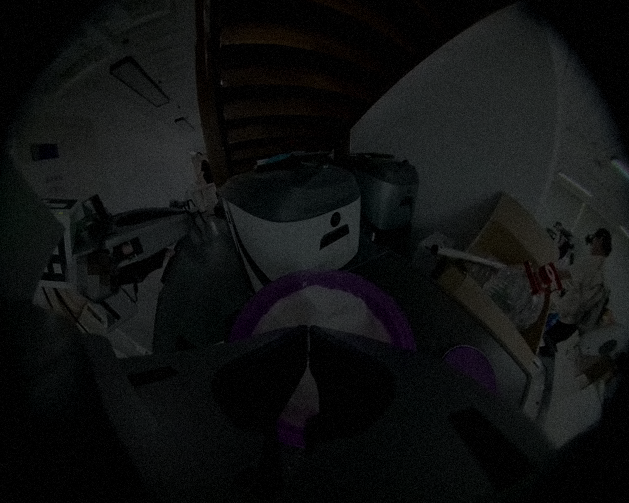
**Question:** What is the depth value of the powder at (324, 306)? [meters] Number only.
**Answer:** 0.157

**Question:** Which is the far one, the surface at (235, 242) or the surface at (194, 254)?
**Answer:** surface at (194, 254)

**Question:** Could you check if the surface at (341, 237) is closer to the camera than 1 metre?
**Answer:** yes

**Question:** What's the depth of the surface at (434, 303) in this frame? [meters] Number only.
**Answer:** 0.292

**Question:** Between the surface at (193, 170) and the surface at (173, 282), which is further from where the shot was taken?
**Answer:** surface at (193, 170)

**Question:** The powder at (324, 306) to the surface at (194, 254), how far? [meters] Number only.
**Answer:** 2.561

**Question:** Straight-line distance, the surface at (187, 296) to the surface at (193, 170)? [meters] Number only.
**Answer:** 4.230

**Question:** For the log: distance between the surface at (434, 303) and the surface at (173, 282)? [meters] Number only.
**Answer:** 2.429

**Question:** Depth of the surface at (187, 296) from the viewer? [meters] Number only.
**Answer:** 1.340

